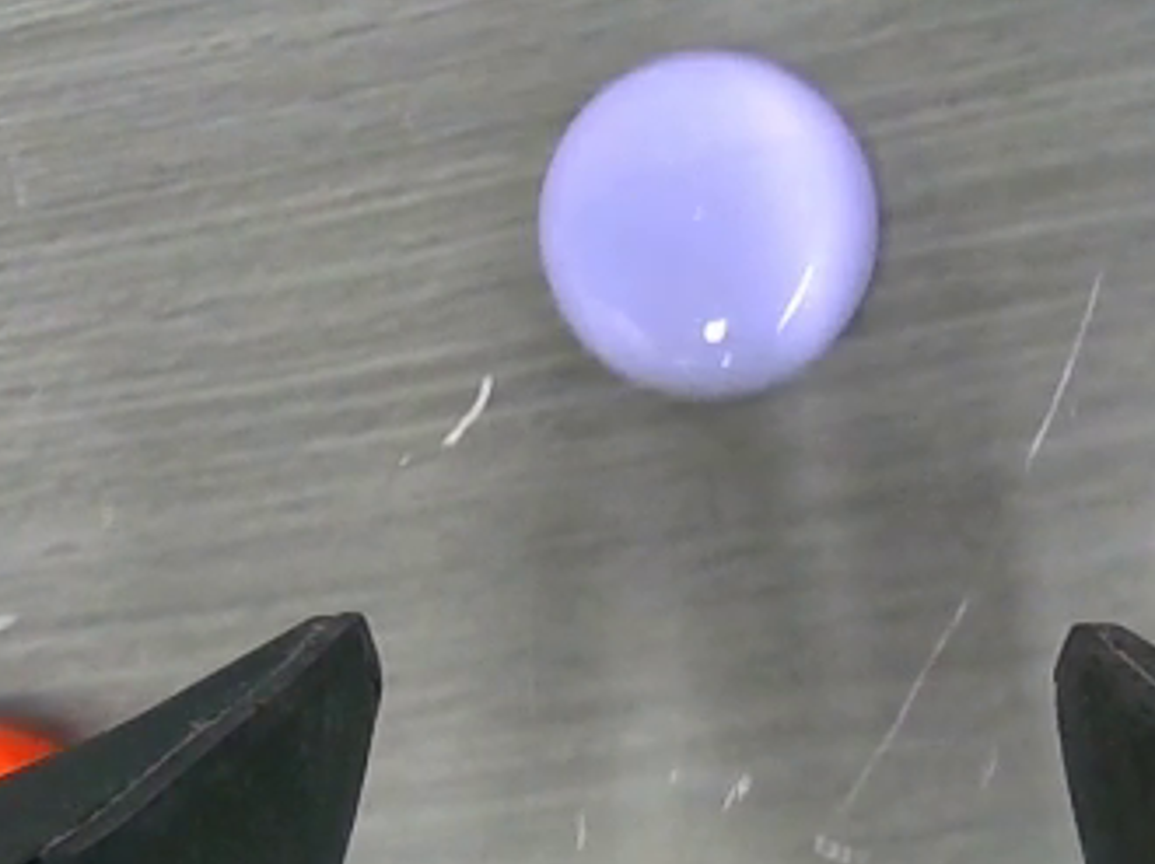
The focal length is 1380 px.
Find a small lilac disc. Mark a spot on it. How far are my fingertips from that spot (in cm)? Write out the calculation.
Where the fingertips would meet: pixel (710, 653), depth ≈ 14.9 cm
Small lilac disc: pixel (705, 201), depth ≈ 19.0 cm
Forward = object depth - fingertip depth = 19.0 - 14.9 = 4.1 cm
Right of the fingertips ≈ -0.1 cm
Down from the fingertips ≈ -5.7 cm
Distance = √(forward² + right² + down²) = √(4.1² + (-0.1)² + (-5.7)²) = 7.0 cm
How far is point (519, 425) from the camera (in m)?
0.22
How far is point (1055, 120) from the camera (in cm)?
20.5
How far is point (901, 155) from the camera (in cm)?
20.8
